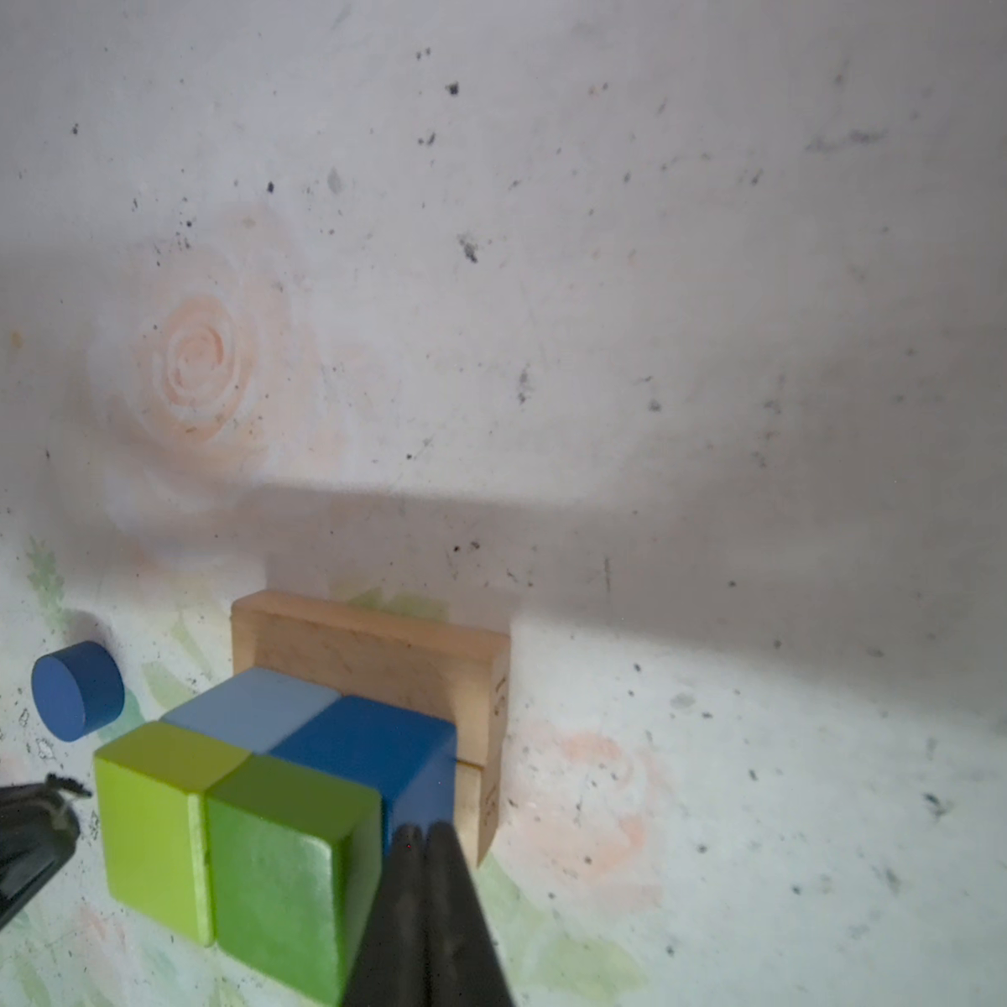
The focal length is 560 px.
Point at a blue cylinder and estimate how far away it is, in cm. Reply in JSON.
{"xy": [78, 690], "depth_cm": 19.1}
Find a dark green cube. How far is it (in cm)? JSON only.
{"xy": [296, 823], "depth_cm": 9.4}
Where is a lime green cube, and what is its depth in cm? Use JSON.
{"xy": [162, 767], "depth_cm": 10.9}
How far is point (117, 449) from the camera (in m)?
0.186
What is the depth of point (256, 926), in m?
0.100
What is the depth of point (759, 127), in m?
0.099
